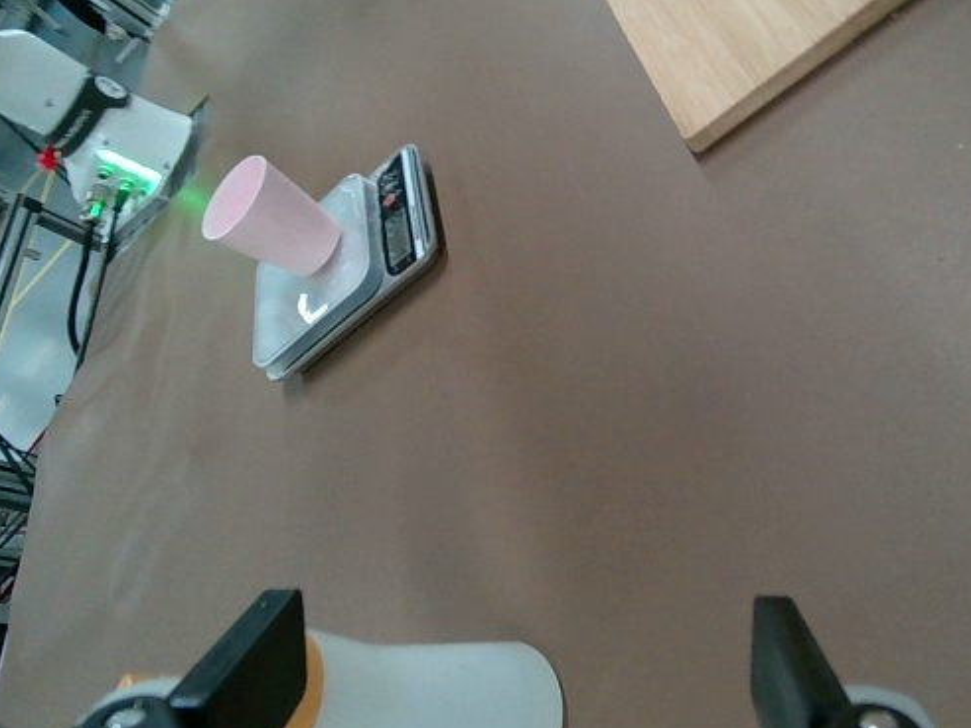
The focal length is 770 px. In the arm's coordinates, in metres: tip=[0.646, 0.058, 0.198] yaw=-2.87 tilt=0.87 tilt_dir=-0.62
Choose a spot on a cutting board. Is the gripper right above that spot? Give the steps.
Cutting board: pixel (741, 12)
Going straight down, the gripper lands at: (855, 676)
Error right in the image ≈ 0.006 m (measured parallel to the ground, though from here the point appears left of the landing spot)
Error up in the image ≈ 0.386 m
Image right, in the arm's axes = (cos(yaw), sin(yaw)) = (cos(-2.87), sin(-2.87)) = (-0.963, -0.268)
Image up, in the arm's axes = (-sin(yaw), cos(yaw)) = (0.268, -0.963)
Move = error right × image right + error up × image up = 0.006 × (-0.963, -0.268) + 0.386 × (0.268, -0.963) = (0.098, -0.373) m
Goal = tip + move = (0.646, 0.058) + (0.098, -0.373) = (0.744, -0.315) m
Distance to move = √(0.098² + (-0.373)²) = 0.386 m
Lined up (within 0.02 m)? 0.386 ≥ 0.02, so no
